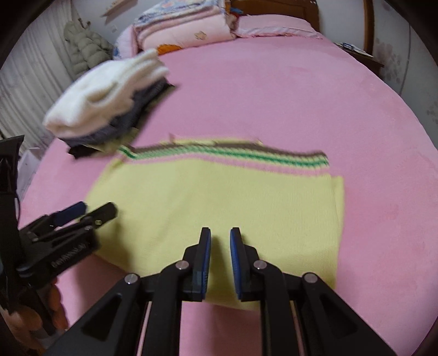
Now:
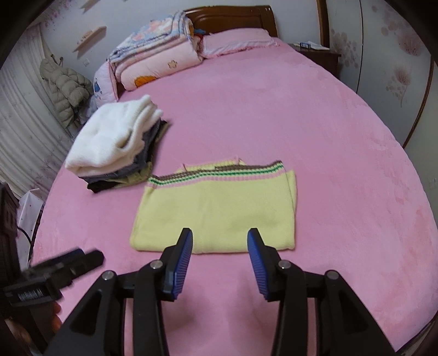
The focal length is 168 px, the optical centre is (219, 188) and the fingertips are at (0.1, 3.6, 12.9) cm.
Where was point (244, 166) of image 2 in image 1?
[263, 147]
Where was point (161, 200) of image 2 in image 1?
[128, 178]
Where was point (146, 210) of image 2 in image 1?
[103, 189]
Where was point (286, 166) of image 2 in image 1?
[332, 167]
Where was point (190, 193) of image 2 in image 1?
[169, 174]
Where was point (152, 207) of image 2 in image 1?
[112, 187]
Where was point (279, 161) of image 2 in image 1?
[323, 154]
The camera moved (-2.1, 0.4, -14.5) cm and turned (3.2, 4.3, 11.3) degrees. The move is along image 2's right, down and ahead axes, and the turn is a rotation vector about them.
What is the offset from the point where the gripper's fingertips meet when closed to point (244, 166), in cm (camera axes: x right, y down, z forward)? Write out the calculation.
In image 1: (263, 147)
Lens distortion: too large to triangulate
Depth by eye ≈ 34.6 cm
Right of the camera = (x - centre x) * depth / focal length = (244 - 219) * 34.6 / 168 = 5.1 cm
Down from the camera = (y - centre y) * depth / focal length = (166 - 188) * 34.6 / 168 = -4.5 cm
Offset = (right, down, depth) - fingertips = (5.1, -4.5, 34.6) - (0.1, 3.6, 12.9) = (5.0, -8.1, 21.7) cm
Between the fingers? no
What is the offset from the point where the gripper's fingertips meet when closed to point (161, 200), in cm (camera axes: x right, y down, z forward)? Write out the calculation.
In image 1: (128, 178)
Lens distortion: too large to triangulate
Depth by eye ≈ 34.7 cm
Right of the camera ≈ -12.5 cm
Down from the camera ≈ 2.6 cm
Offset = (right, down, depth) - fingertips = (-12.5, 2.6, 34.7) - (0.1, 3.6, 12.9) = (-12.6, -1.0, 21.8) cm
Between the fingers? no
